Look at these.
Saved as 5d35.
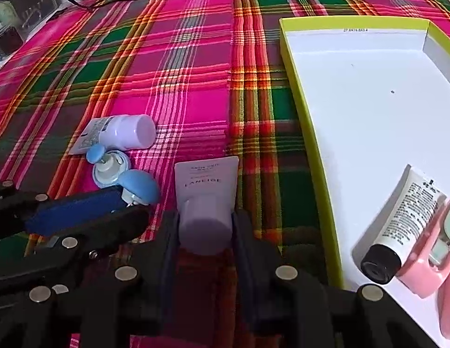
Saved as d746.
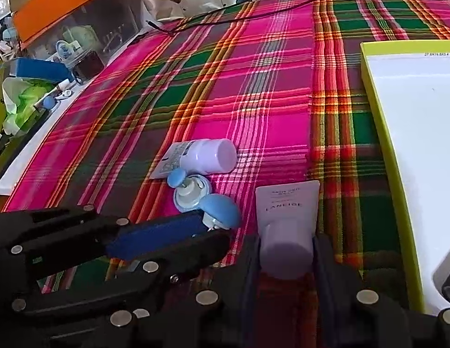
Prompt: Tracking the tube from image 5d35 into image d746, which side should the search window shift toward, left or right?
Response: right

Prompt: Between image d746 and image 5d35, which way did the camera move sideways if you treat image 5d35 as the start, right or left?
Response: left

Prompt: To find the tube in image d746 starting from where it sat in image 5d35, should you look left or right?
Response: right

